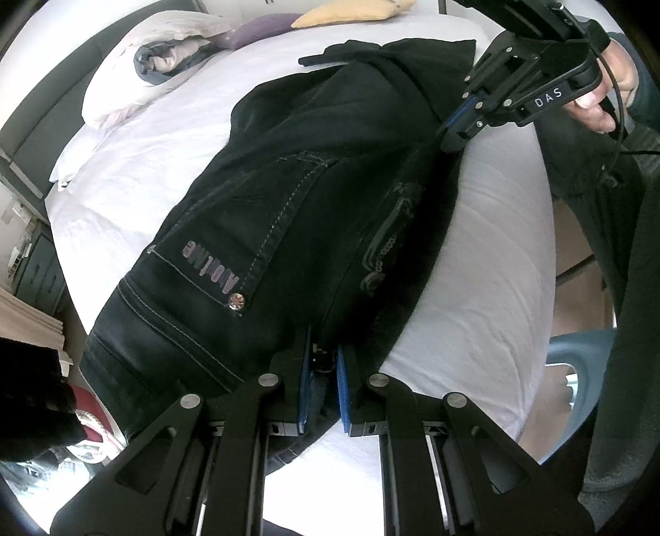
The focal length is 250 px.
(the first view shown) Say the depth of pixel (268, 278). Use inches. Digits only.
5.8
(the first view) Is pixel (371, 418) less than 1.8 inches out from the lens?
no
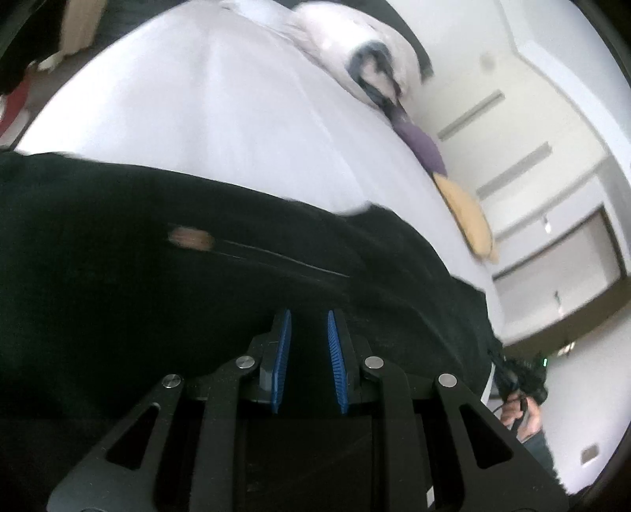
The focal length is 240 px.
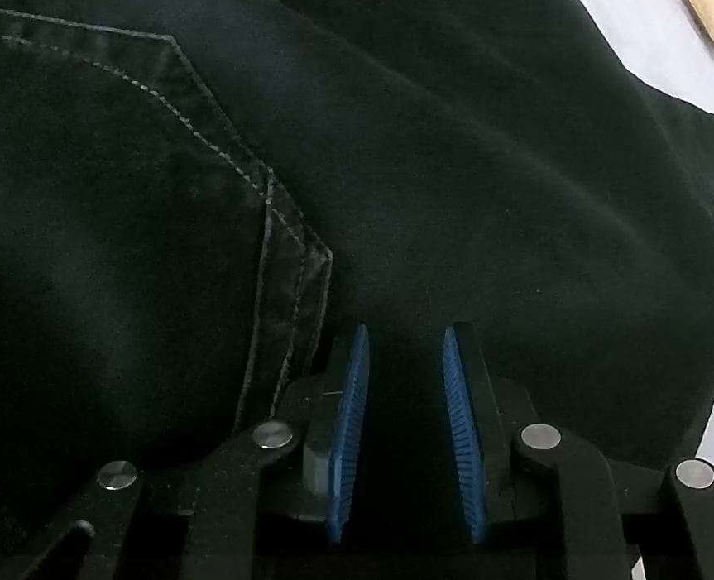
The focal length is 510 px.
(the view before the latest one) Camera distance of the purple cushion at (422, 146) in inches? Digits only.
41.1
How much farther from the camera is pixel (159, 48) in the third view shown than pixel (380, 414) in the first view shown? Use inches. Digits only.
1.3
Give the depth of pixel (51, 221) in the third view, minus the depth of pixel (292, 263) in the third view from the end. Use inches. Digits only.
-2.5
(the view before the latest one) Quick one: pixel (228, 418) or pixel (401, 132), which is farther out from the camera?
pixel (401, 132)
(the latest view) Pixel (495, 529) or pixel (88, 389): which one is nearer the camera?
pixel (495, 529)
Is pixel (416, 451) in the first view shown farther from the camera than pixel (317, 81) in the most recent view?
no
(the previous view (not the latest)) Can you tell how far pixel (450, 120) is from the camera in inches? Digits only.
81.1
